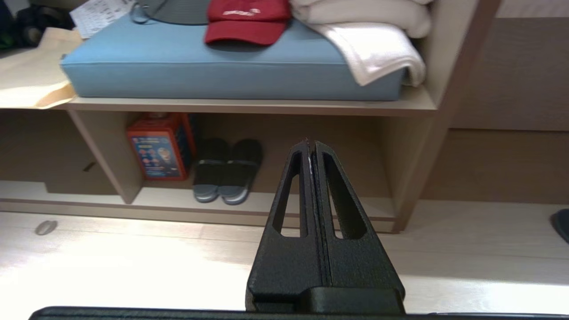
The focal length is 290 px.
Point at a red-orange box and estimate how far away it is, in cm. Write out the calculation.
Location: (157, 134)
Edges: (151, 117), (170, 179)
Size in pixels = sqrt((170 - 151)^2 + (179 - 117)^2) = 65 px
Physical size: about 20.2 cm
Distance = focal length * physical size / size in pixels = 290 * 20.2 / 65 = 90.1 cm
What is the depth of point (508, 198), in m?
0.937
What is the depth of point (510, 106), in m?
1.108
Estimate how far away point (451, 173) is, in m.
1.025
